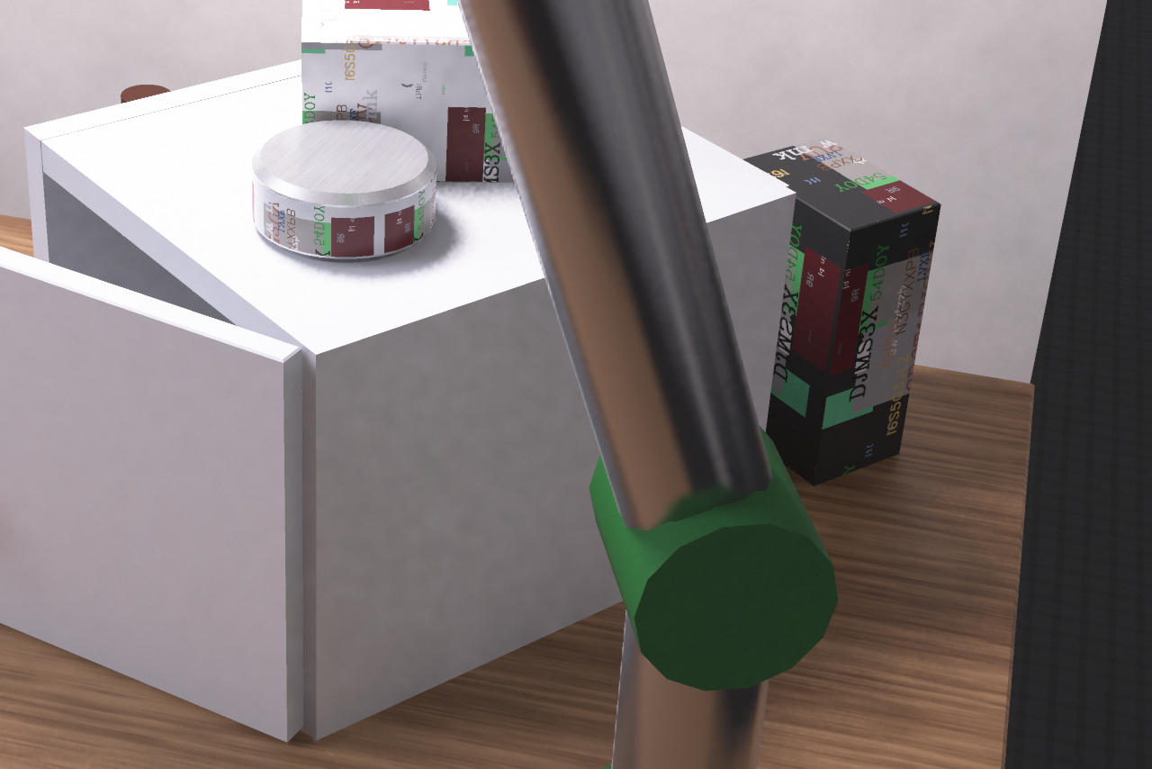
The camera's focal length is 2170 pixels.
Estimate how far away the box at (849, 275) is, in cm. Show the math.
Physical size: about 18.5 cm
Edge pixels: (838, 144), (866, 466)
Size in pixels = sqrt((866 - 838)^2 + (466 - 144)^2) = 323 px
Distance = focal length * physical size / size in pixels = 2170 * 18.5 / 323 = 124.3 cm
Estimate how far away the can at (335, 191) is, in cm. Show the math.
Physical size: about 8.3 cm
Edge pixels: (252, 191), (436, 191)
Size in pixels = 436 - 252 = 184 px
Distance = focal length * physical size / size in pixels = 2170 * 8.3 / 184 = 97.9 cm
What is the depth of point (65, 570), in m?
1.040
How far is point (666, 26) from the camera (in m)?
1.531
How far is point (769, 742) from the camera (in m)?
1.046
